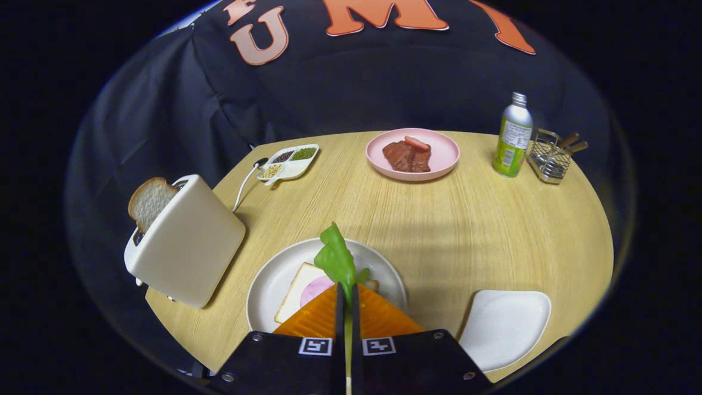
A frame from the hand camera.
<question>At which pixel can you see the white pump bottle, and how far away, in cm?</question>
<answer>This photo doesn't show any white pump bottle.</answer>
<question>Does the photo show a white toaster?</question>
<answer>yes</answer>
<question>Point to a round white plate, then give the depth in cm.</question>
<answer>[263, 288], 22.7 centimetres</answer>
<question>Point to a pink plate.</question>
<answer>[448, 154]</answer>
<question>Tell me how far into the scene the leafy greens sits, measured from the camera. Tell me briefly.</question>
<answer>The distance from the camera to the leafy greens is 15.4 centimetres.</answer>
